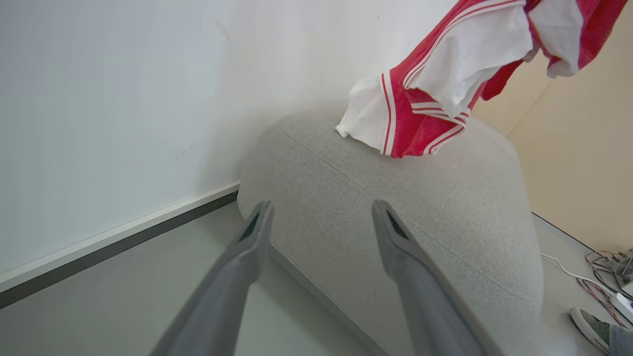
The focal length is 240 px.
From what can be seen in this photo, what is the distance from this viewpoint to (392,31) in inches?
34.81

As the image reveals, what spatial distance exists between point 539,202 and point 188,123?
65.13 inches

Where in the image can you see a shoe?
(594, 329)

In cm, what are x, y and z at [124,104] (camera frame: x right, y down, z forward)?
(-28.8, -12.5, 35.4)

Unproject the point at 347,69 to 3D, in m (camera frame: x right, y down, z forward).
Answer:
(0.101, -0.386, 0.794)

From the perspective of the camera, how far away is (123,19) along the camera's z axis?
0.971ft

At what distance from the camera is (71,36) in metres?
0.27

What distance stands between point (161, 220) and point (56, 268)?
0.601ft

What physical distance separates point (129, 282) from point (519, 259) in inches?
26.76

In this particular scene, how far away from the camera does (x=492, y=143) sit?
675 mm

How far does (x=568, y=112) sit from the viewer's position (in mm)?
1058

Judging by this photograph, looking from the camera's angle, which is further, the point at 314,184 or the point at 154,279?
the point at 154,279

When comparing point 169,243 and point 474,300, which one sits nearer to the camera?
point 474,300

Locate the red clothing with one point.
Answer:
[435,94]

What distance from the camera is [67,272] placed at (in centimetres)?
41.9

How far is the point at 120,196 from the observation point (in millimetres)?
433

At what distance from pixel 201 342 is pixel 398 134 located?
1.309ft

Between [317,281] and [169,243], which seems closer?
[317,281]

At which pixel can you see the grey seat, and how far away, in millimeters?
(410, 217), 364 millimeters

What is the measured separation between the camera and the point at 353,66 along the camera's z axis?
32.06 inches
